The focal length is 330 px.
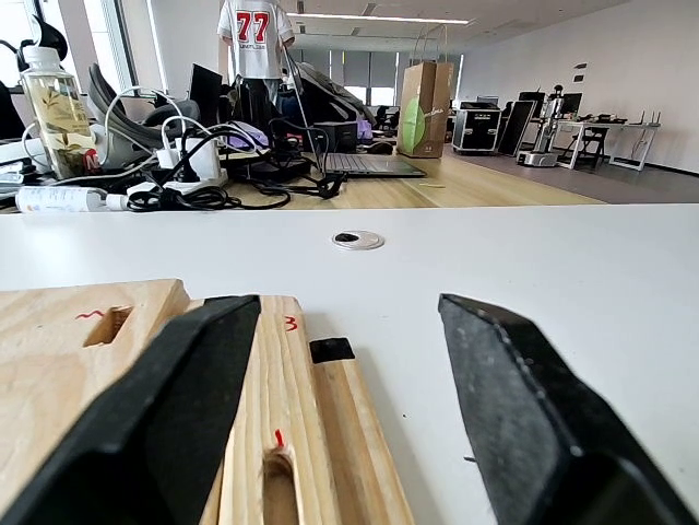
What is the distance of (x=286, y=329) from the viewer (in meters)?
0.183

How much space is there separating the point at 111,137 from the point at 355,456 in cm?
66.9

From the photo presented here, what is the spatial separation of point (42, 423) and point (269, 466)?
0.280 ft

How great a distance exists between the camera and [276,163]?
76.9cm

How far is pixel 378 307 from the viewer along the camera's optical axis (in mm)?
246

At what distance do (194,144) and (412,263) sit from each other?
0.432 meters

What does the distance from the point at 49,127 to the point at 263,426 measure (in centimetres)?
61.4

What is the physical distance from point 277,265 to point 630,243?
403 millimetres

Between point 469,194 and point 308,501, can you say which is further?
point 469,194

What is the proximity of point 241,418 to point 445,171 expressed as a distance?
2.866 ft

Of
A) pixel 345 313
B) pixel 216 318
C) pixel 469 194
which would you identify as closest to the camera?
pixel 216 318

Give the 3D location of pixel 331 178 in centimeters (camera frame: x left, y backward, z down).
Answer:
(3.2, -60.2, -18.7)

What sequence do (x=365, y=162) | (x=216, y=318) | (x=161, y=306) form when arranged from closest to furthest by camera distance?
(x=216, y=318) → (x=161, y=306) → (x=365, y=162)

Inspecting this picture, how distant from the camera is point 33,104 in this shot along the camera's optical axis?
47.5cm

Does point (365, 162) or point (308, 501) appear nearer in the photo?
point (308, 501)

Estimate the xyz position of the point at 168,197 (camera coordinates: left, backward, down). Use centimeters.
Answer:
(24.6, -45.4, -11.5)

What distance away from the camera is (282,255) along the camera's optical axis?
329mm

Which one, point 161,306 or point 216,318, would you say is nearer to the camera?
point 216,318

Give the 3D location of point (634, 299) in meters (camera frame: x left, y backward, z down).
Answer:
(-0.232, -0.269, 0.014)

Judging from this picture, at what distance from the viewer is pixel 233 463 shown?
114 millimetres

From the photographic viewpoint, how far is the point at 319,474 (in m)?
0.112

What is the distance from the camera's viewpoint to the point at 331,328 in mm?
221

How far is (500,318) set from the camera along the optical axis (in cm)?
7.2
